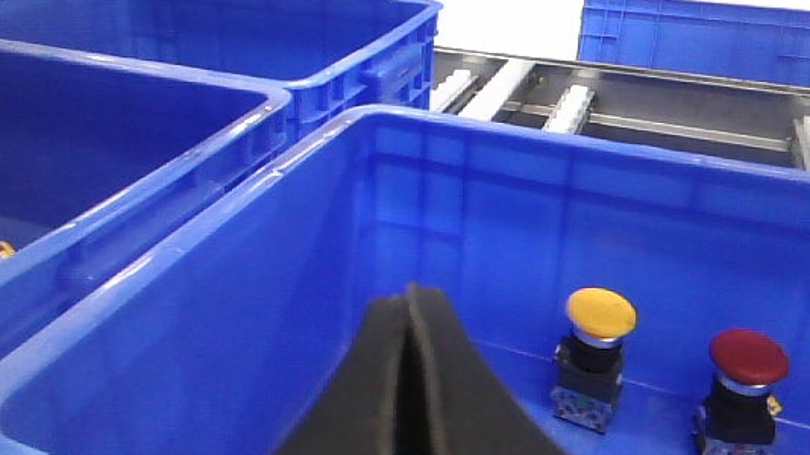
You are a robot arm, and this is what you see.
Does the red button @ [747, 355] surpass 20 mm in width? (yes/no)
yes

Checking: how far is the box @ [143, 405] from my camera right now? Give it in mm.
308 mm

